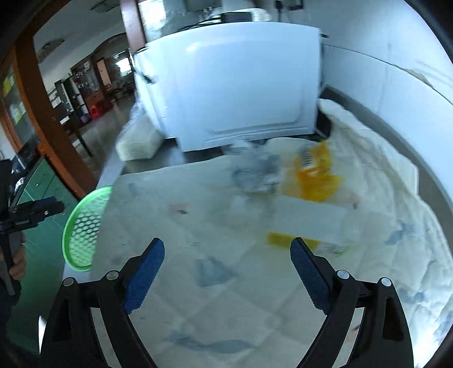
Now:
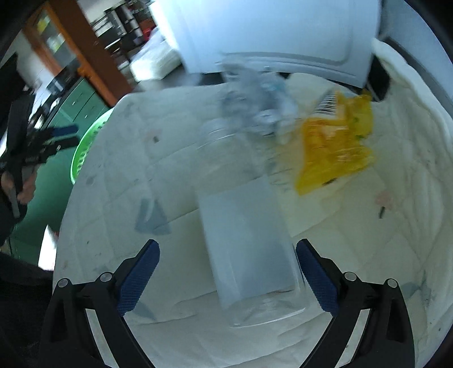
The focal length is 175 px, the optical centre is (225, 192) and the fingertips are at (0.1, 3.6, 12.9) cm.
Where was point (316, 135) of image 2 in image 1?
[308, 179]
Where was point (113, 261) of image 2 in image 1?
[185, 324]
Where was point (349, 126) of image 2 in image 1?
[321, 166]
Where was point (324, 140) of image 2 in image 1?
[313, 180]
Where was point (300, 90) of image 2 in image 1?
[280, 151]
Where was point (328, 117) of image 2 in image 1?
[311, 166]
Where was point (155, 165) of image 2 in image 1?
[193, 232]
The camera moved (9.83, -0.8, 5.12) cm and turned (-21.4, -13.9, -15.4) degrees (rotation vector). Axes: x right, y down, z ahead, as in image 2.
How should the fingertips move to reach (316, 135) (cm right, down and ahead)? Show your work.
Match in image 1: (308, 179)
Lens distortion: noticeable, but triangulation still works here
With the camera's turn undone = (308, 179) rotated by (21.4, 13.9, 15.4) degrees = (390, 137)
Disparity in x = 390 − 316 = 74 px
Pixels from centre = 390 − 225 = 165 px
Depth = (focal length × move right − pixels from centre × move ahead) / disparity = (175 × 9.83 − 165 × 5.12) / 74 = (1720.25 − 844.8) / 74 = 875.45 / 74 = 11.8 cm
Right of the camera ≈ 7.1 cm
Down from the camera ≈ -4.5 cm
Offset = (right, down, depth) − fingertips = (7.1, -4.5, 11.8) − (0.1, 3.6, 12.9) = (7.0, -8.1, -1.1) cm
If I closed now, would that point be between the fingertips? no
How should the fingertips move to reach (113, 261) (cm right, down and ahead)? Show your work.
Match in image 1: (185, 324)
Lens distortion: too large to triangulate
Depth ≈ 16.0 cm
Right of the camera ≈ -13.0 cm
Down from the camera ≈ 8.0 cm
Offset = (right, down, depth) − fingertips = (-13.0, 8.0, 16.0) − (0.1, 3.6, 12.9) = (-13.1, 4.4, 3.1) cm
If I closed now, would that point be between the fingertips? no
